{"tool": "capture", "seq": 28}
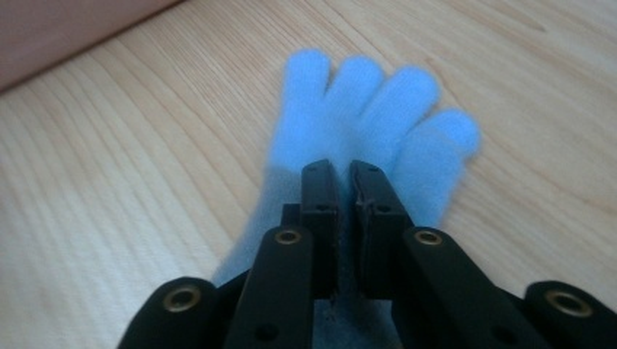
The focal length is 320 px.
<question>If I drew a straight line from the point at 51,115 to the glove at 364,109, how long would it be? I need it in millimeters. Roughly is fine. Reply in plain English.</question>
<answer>The distance is about 135mm.</answer>
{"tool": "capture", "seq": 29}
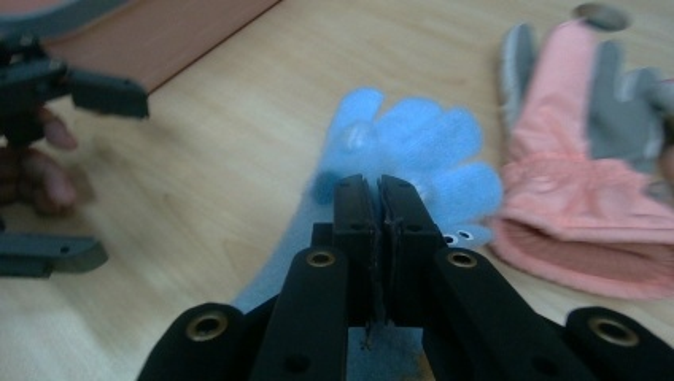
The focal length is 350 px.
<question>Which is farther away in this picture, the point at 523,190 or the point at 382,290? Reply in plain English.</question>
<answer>Farther: the point at 523,190</answer>
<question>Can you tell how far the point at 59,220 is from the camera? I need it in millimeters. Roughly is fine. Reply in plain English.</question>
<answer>That's 229mm.</answer>
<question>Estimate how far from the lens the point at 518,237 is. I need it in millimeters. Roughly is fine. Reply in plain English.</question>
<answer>About 190mm from the camera.</answer>
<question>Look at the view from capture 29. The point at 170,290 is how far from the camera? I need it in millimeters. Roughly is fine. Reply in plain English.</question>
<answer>It's roughly 203mm from the lens.</answer>
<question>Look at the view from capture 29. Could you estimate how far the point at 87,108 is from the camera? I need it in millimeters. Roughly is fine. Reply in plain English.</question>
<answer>I'd say 200mm.</answer>
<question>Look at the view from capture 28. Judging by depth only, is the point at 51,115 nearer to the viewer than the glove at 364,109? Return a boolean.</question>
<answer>false</answer>
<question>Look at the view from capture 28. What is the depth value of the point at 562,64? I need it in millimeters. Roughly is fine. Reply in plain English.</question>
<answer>Estimated at 143mm.</answer>
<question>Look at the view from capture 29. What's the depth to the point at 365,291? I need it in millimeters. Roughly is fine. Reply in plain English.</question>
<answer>Approximately 77mm.</answer>
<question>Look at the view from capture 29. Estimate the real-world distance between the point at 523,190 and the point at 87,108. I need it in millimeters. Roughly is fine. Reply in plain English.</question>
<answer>252mm or so.</answer>
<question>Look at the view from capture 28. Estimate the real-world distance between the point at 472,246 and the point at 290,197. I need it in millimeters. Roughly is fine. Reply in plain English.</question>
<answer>It's about 65mm.</answer>
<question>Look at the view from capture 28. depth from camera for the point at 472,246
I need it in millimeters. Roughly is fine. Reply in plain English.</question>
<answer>I'd say 108mm.</answer>
